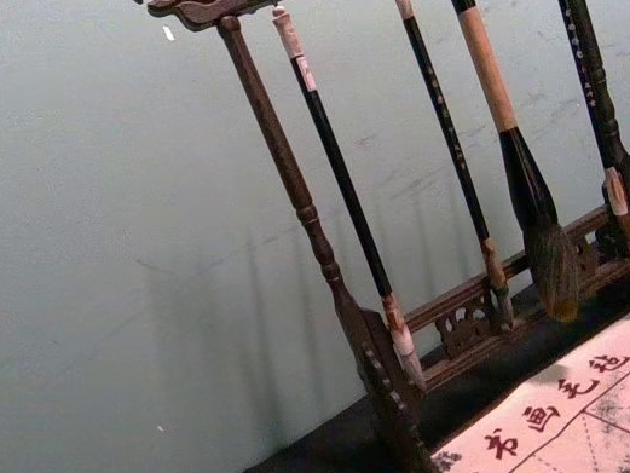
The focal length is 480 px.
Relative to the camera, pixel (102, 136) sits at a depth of 31 centimetres.
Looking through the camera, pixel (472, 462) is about 23 centimetres away.
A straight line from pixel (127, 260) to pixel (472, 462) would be 25 centimetres long.
